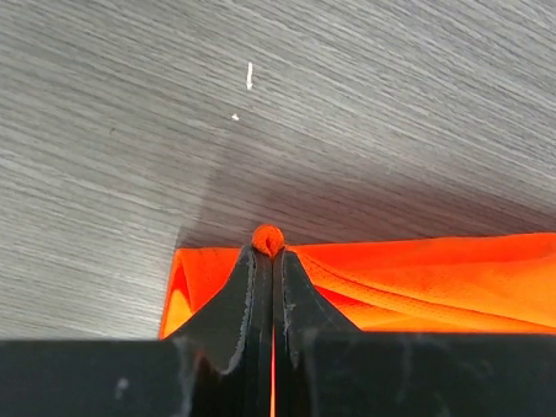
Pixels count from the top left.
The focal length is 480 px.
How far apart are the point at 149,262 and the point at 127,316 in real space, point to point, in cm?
Approximately 2.9 centimeters
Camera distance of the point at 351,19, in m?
Approximately 0.196 meters
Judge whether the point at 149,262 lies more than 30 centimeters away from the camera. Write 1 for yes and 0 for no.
0
